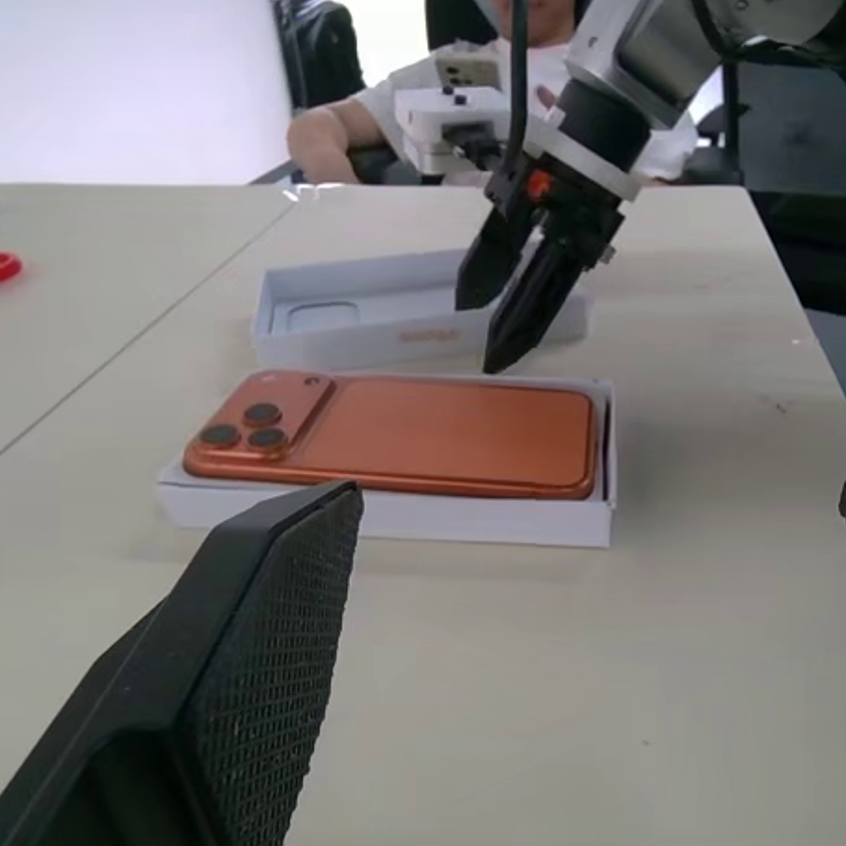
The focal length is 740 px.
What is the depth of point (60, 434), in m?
0.339
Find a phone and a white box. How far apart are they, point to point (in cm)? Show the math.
Phone: pixel (383, 432), depth ≈ 29.0 cm
White box: pixel (194, 502), depth ≈ 27.4 cm
Offset across the image ≈ 7.3 cm
Depth offset = 29.0 - 27.4 = 1.6 cm
Distance = sqrt(offset across the image^2 + depth offset^2) = sqrt(7.3^2 + 1.6^2) = 7.5 cm
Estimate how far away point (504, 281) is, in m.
0.378
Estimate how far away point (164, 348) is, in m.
0.410
